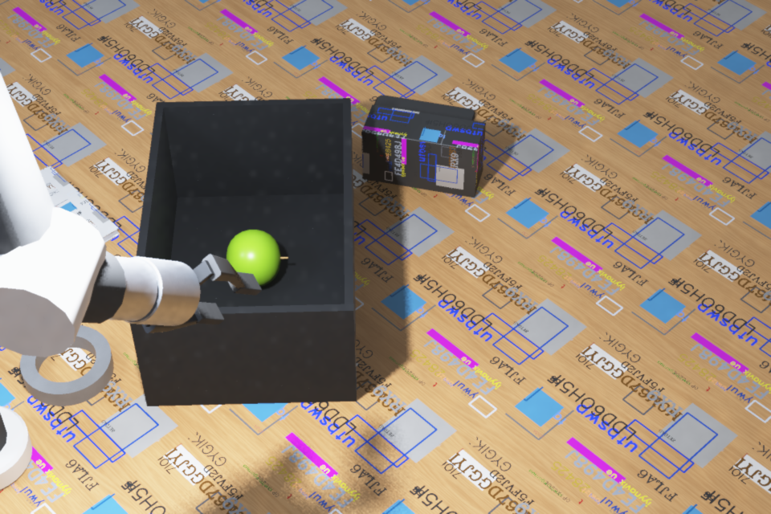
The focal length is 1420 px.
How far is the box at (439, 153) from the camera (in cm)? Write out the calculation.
Actual span ≈ 17.2 cm
Edge pixels: (361, 141), (483, 160)
Span in pixels = √((483 - 361)² + (160 - 141)²) = 123 px
Depth = focal length · actual span / span in pixels = 1420 · 17.2 / 123 = 198.6 cm
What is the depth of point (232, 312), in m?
1.641
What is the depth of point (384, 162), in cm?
200.7
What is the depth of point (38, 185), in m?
1.176
